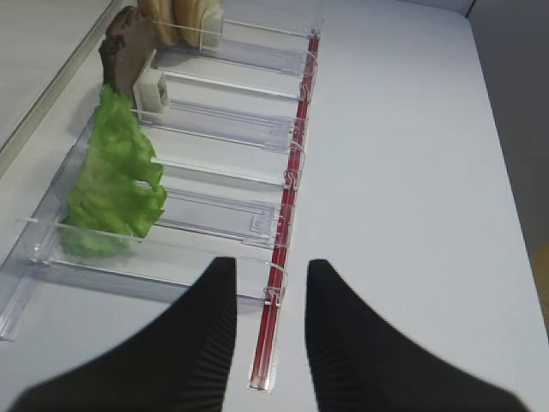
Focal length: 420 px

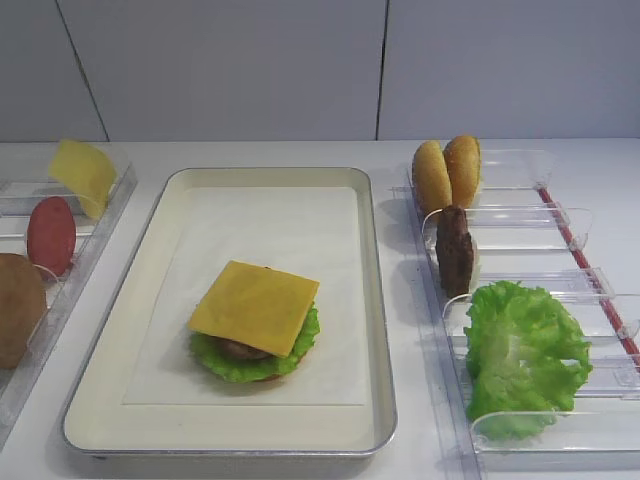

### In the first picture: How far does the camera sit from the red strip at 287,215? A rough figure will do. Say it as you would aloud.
Thirty-eight centimetres.

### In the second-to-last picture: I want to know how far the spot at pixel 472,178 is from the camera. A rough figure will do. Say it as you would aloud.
Forty-four centimetres.

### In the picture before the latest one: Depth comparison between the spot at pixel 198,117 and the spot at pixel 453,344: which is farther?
The spot at pixel 198,117.

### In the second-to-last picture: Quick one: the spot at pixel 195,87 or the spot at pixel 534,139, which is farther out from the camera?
The spot at pixel 534,139.

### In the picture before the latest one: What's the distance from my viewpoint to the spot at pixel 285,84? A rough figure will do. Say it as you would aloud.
Fifty centimetres.

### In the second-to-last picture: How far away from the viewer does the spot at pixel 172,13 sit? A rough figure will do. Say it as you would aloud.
Forty-seven centimetres.

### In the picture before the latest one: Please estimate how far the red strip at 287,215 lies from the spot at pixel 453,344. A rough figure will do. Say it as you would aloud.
Seventeen centimetres.

